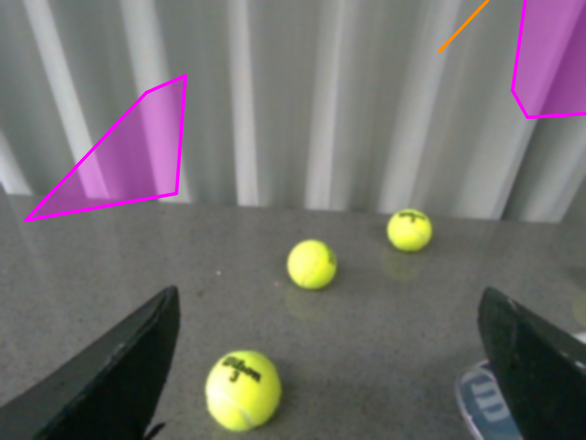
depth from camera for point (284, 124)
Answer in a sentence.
The distance between the lens and point (284, 124) is 25.3 inches.
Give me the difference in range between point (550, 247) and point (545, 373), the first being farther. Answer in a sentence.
The depth of point (550, 247) exceeds that of point (545, 373) by 22.5 inches.
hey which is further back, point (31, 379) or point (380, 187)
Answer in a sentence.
Of point (31, 379) and point (380, 187), the camera is farther from point (380, 187).
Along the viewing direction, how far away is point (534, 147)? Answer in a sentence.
Point (534, 147) sits 25.8 inches from the camera.
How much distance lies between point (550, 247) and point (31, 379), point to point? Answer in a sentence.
The real-world distance between point (550, 247) and point (31, 379) is approximately 31.2 inches.
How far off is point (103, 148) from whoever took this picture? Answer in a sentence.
Along the camera's viewing axis, point (103, 148) is 25.7 inches out.
